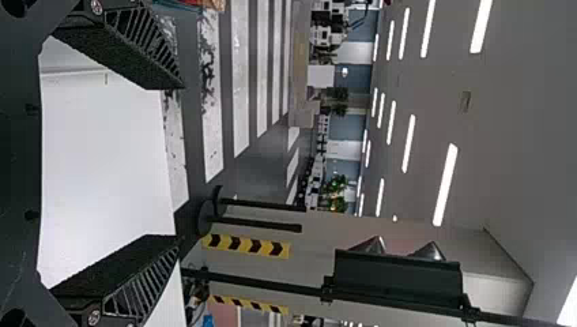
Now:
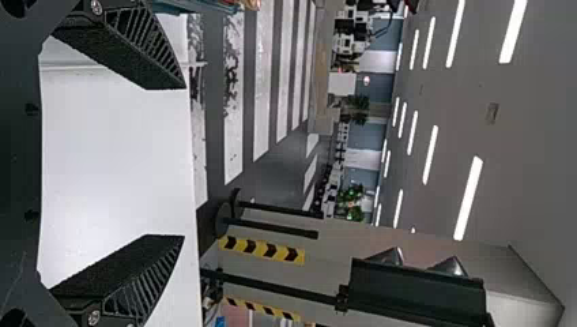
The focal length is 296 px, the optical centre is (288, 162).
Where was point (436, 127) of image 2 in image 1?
[413, 116]
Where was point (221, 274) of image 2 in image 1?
[205, 273]
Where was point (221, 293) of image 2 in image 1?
[207, 291]
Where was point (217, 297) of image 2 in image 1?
[203, 296]
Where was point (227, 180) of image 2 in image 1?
[208, 178]
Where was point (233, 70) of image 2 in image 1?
[209, 66]
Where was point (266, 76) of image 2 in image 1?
[243, 71]
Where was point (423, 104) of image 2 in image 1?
[401, 94]
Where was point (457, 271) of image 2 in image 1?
[436, 256]
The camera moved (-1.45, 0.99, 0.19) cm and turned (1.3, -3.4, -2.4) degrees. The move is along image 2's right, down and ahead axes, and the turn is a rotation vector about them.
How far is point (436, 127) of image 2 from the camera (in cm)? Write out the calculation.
Match in image 1: (413, 116)
Lens distortion: small
With the camera's turn undone = (413, 116) rotated by (-1.3, 3.4, 2.4) degrees = (436, 127)
Disparity in x = 436 - 436 = 0 px, too small to triangulate
Estimated depth ≈ 598.8 cm
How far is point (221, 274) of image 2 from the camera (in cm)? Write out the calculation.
Match in image 1: (205, 273)
Lens distortion: small
With the camera's turn undone = (205, 273) rotated by (-1.3, 3.4, 2.4) degrees = (218, 276)
Disparity in x = 218 - 221 = -3 px, too small to triangulate
Estimated depth ≈ 181.2 cm
